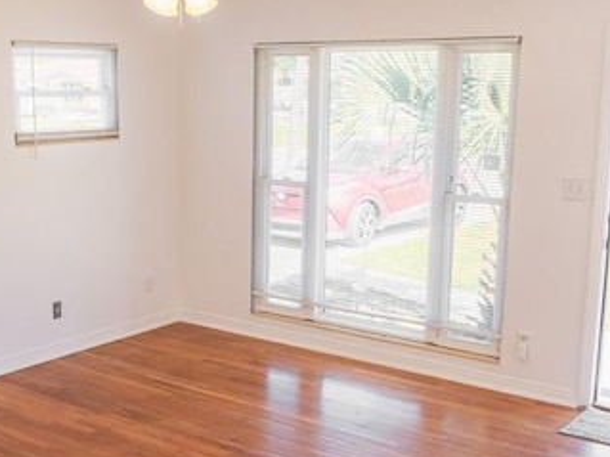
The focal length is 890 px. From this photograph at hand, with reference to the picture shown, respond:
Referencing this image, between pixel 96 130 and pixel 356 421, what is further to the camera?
pixel 96 130

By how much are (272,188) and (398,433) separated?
2184 millimetres

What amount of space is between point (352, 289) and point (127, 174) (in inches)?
68.9

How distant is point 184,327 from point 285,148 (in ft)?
5.11

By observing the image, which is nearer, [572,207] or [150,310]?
[572,207]

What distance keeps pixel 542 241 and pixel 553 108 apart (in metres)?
0.75

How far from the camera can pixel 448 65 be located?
5.50 meters

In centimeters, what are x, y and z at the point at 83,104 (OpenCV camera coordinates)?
(-147, -83, 581)

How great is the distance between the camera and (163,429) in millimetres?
4682

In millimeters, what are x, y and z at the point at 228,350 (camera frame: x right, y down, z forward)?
(-524, 838, 6096)

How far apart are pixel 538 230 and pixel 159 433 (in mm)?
2434

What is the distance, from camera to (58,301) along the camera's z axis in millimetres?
5776

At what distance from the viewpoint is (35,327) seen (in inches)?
222

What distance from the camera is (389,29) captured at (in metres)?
5.62

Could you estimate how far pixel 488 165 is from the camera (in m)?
5.49

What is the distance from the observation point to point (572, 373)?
530 cm

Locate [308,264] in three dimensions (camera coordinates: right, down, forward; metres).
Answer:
(0.02, 0.25, 6.26)

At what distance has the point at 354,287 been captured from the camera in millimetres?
6112

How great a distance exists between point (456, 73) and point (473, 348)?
167cm

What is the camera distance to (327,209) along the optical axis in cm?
615
